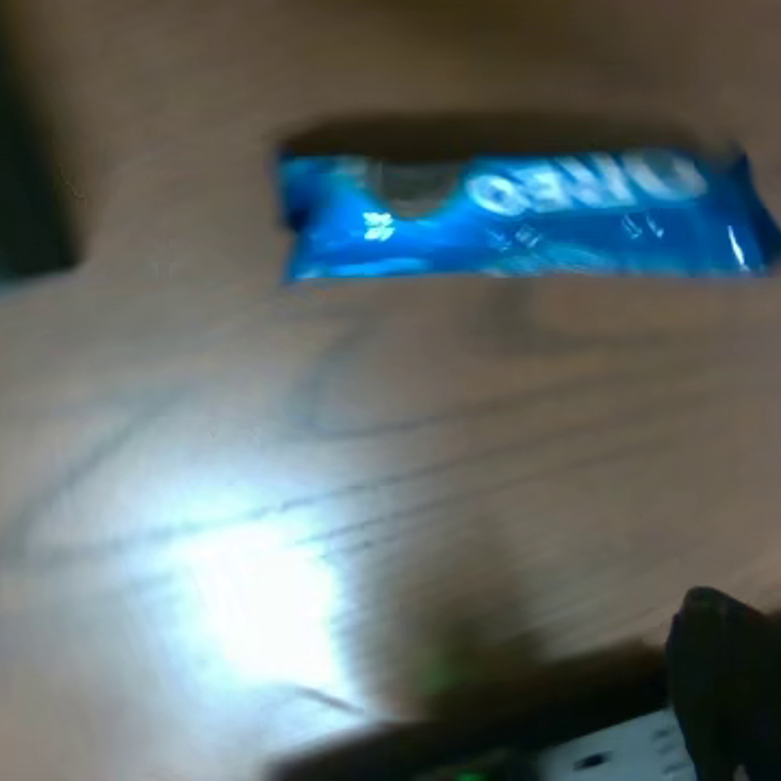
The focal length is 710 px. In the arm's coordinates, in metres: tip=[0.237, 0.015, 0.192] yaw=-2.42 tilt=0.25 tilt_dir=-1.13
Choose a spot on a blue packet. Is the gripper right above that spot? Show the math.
Blue packet: at (645, 213)
Spot straight below the gripper: (291, 379)
Gap right in the picture ≈ 0.124 m
Gap up in the picture ≈ 0.067 m
Picture right, in the arm's axes = (cos(yaw), sin(yaw)) = (cos(-2.42), sin(-2.42)) = (-0.751, -0.661)
Picture up, in the arm's axes = (-sin(yaw), cos(yaw)) = (0.661, -0.751)
Move = gap right × picture right + gap up × picture up = 0.124 × (-0.751, -0.661) + 0.067 × (0.661, -0.751) = (-0.049, -0.132) m
Target = tip + move = (0.237, 0.015) + (-0.049, -0.132) = (0.188, -0.117) m
Distance to move = √((-0.049)² + (-0.132)²) = 0.141 m
Lined up (within 0.02 m)? 0.141 ≥ 0.02, so no
